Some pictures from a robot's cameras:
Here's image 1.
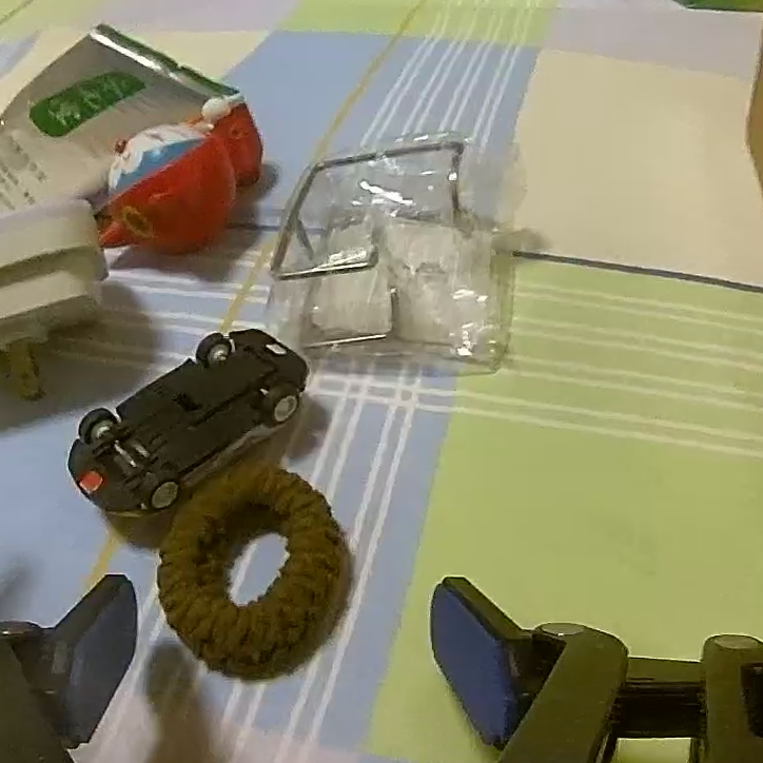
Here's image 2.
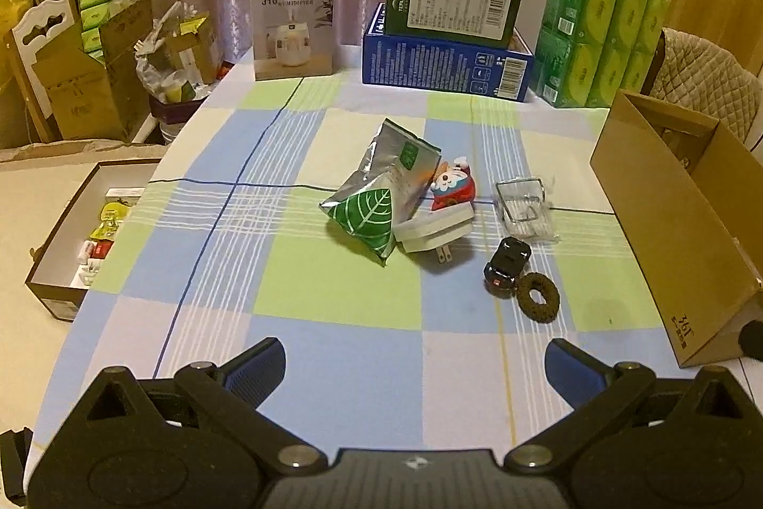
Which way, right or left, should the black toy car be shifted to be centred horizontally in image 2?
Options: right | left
left
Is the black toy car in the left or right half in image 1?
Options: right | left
left
